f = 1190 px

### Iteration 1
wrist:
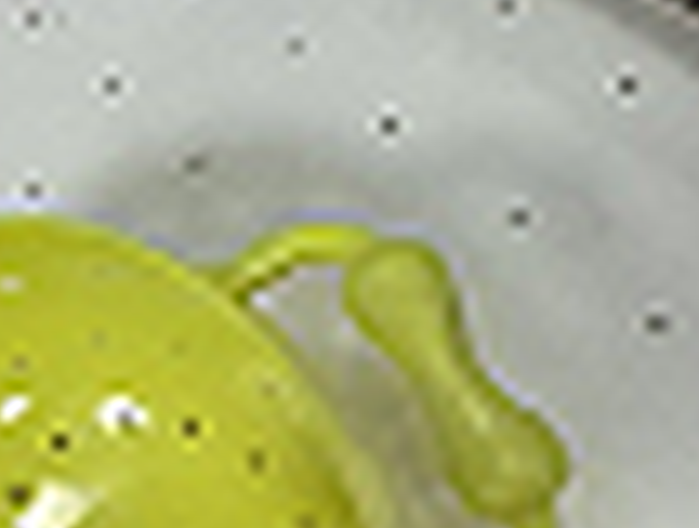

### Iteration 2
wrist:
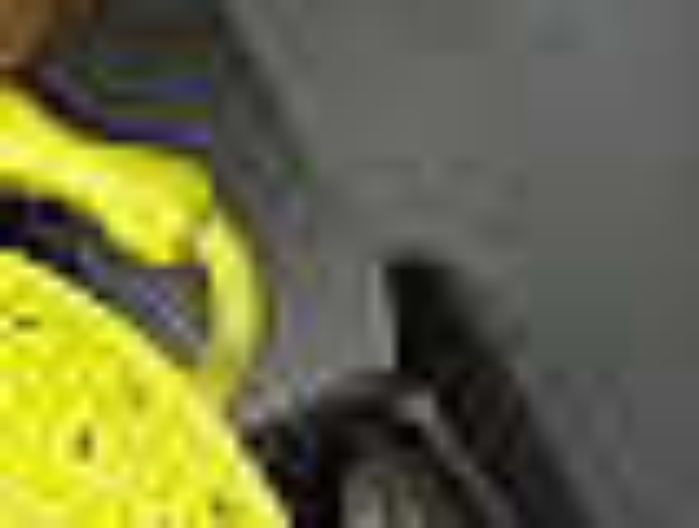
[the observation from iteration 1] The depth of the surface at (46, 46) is 9.0 in.
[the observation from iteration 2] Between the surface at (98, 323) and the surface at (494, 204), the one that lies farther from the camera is the surface at (494, 204).

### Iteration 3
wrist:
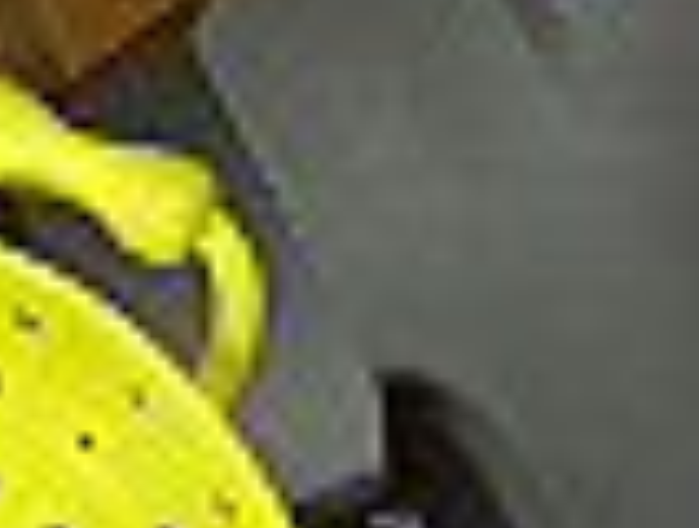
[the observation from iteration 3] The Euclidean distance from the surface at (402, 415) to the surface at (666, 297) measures 4.3 in.

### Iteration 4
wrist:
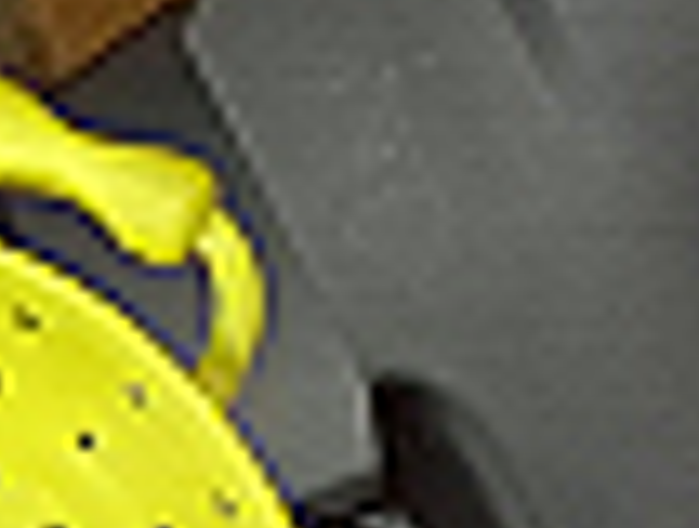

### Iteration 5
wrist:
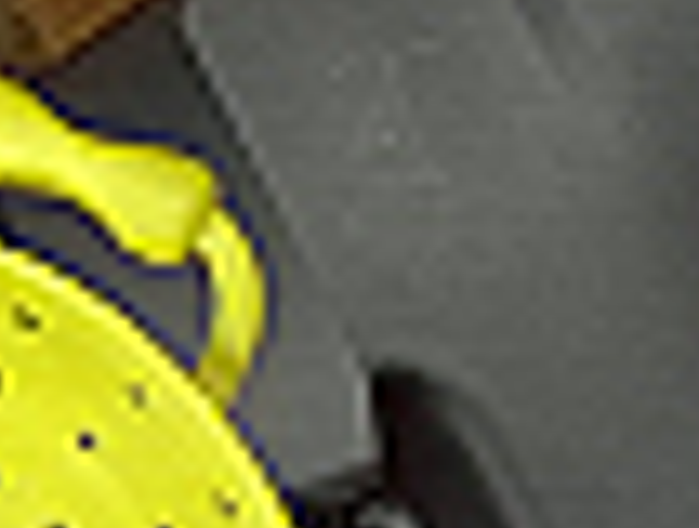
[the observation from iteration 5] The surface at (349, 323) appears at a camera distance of 19.0 in.
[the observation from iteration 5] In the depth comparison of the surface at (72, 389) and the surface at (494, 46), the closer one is the surface at (72, 389).
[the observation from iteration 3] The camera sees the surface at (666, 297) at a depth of 17.8 in.
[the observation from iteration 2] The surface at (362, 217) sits 20.1 in from the camera.
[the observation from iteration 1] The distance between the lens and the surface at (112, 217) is 8.5 in.
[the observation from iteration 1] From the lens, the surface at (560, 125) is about 7.3 in away.
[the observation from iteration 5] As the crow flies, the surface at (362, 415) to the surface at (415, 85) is 5.8 in.
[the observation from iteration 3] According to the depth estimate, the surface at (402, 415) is 19.0 in from the camera.
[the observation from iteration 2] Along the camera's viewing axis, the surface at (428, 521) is 17.8 in out.
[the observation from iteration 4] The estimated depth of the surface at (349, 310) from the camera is 19.4 in.
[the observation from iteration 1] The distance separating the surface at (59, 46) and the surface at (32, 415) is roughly 3.0 in.
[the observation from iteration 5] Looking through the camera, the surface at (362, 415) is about 20.4 in away.
